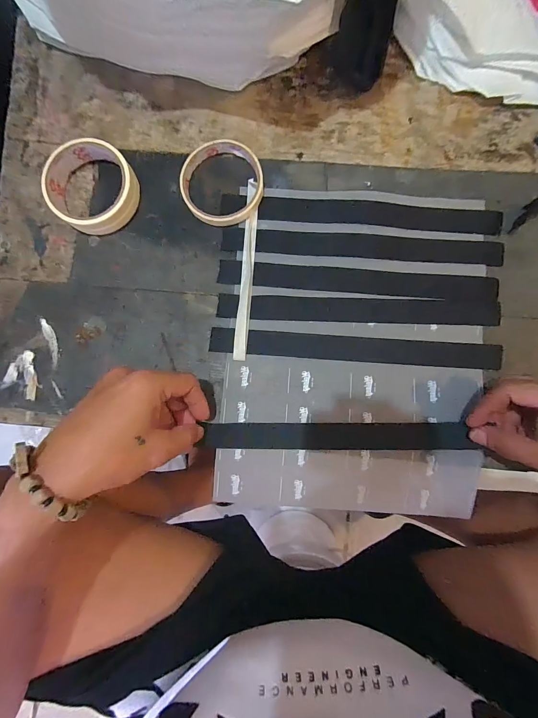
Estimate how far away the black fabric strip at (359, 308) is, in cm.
32.2
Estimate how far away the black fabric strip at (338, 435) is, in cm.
30.9
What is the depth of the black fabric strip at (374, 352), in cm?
32.1
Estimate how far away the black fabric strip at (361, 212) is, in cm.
32.9
